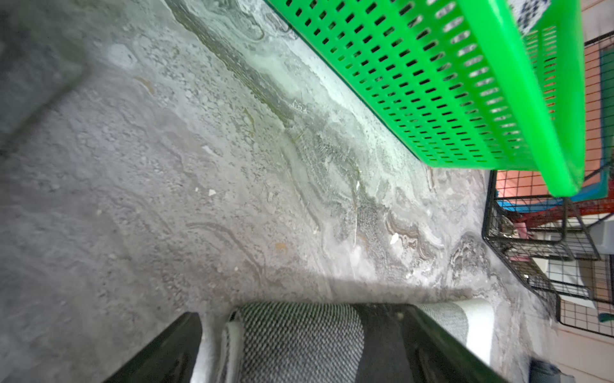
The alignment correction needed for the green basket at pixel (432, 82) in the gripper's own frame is 7.6 cm to the right and 8.6 cm up.
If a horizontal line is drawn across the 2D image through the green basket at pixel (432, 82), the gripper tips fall below it.
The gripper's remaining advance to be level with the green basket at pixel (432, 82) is 7.8 cm.
